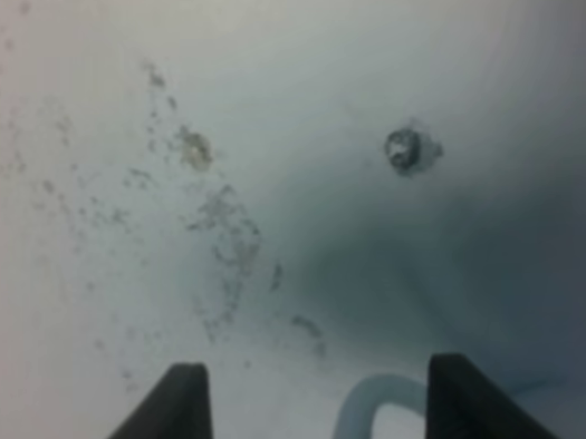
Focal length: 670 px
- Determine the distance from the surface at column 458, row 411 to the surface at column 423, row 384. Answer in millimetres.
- About 65 mm apart.
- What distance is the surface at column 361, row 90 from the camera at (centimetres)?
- Estimated at 15.0 cm.
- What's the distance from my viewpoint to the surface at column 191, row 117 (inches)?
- Its depth is about 6.2 in.
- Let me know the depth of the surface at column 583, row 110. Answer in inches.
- Roughly 5.7 in from the viewpoint.
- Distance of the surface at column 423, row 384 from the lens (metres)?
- 0.174 m or so.
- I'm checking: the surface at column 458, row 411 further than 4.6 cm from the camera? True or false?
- true
